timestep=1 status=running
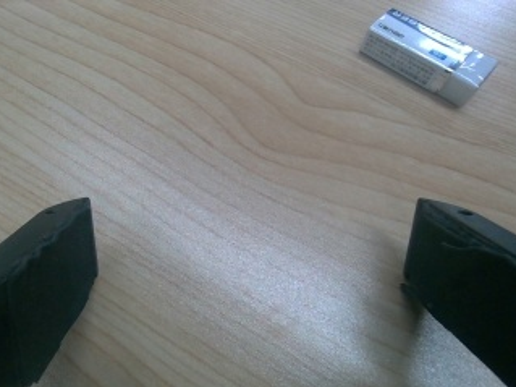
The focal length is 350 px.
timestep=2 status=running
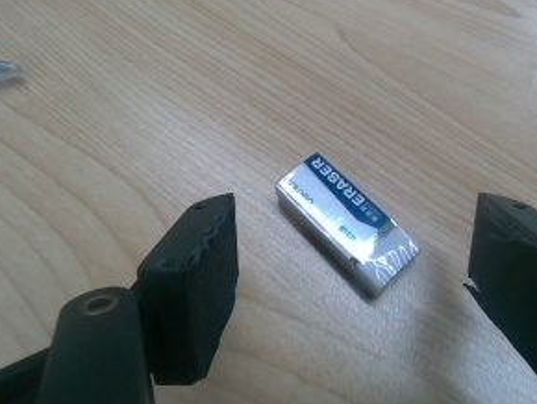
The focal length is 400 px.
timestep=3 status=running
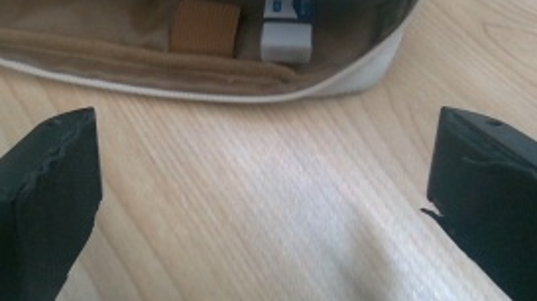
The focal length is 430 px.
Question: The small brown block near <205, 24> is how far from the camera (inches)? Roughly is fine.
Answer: Approx. 7 inches.

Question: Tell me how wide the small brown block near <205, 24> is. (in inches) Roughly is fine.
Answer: Approx. 1 inch.

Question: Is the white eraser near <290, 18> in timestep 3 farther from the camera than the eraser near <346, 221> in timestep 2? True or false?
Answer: True.

